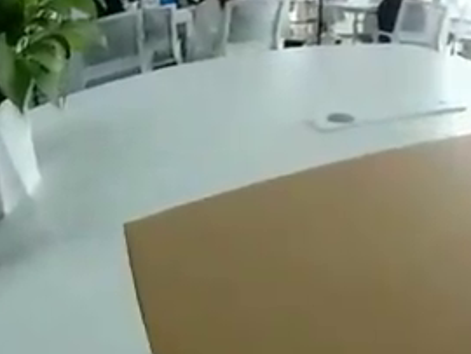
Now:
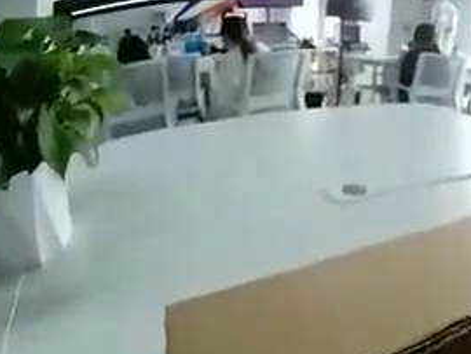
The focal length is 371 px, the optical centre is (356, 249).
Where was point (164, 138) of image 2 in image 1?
[139, 82]
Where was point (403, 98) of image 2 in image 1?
[386, 42]
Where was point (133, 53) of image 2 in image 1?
[107, 7]
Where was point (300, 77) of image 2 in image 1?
[279, 24]
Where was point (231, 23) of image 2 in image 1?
out of view
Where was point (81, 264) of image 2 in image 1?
[47, 210]
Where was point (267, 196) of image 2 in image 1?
[246, 127]
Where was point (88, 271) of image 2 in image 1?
[54, 216]
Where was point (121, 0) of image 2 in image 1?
out of view
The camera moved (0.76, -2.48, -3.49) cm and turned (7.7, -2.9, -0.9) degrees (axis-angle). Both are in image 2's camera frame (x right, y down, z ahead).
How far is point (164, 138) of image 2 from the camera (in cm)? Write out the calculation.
Match in image 1: (139, 82)
Lens distortion: too large to triangulate
Depth by eye ≈ 79.9 cm
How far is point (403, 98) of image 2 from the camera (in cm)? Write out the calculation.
Match in image 1: (386, 42)
Lens distortion: too large to triangulate
Depth by eye ≈ 294.5 cm
